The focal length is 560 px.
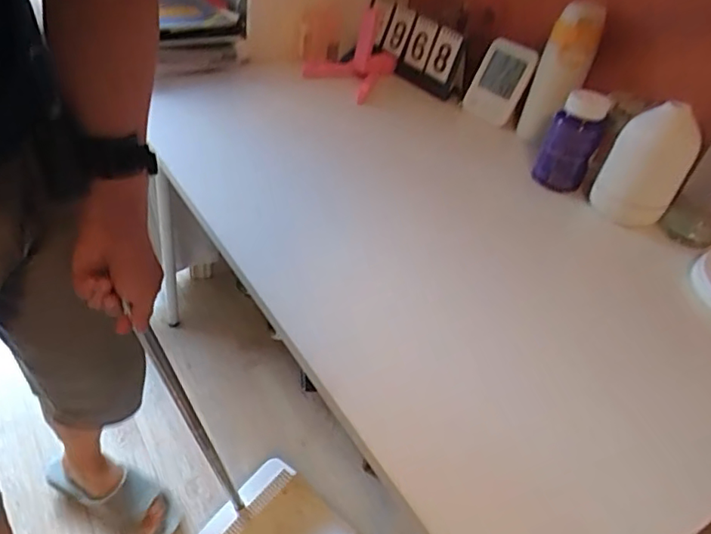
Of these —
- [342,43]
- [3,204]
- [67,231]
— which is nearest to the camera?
[3,204]

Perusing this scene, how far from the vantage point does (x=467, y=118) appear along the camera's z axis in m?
1.00

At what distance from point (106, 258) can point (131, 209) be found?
0.05 meters

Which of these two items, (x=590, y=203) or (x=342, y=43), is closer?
(x=590, y=203)

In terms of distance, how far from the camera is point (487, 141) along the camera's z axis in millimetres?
968

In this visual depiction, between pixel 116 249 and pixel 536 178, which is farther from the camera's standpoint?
pixel 536 178

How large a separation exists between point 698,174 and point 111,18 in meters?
0.72

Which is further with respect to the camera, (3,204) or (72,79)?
(3,204)

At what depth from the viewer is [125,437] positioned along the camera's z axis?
1244 millimetres

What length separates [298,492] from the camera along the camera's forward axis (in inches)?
42.41

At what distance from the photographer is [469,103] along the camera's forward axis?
1005 mm

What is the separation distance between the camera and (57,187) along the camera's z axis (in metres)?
0.47

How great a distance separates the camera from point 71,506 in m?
1.07

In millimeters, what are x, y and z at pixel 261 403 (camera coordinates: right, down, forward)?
(-230, 330, 1320)

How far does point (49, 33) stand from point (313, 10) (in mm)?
682

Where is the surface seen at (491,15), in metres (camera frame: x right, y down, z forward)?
(0.230, -0.430, 0.998)

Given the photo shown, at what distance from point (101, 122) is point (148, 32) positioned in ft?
0.28

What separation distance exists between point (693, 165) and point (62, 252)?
78.9 cm

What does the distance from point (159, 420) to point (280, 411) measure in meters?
0.28

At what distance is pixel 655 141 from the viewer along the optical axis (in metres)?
0.73

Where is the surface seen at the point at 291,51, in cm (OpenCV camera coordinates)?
(-12.6, -40.7, 107.2)

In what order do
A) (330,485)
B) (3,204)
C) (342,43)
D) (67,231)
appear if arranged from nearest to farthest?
(3,204)
(67,231)
(342,43)
(330,485)

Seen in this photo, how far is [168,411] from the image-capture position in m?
1.29
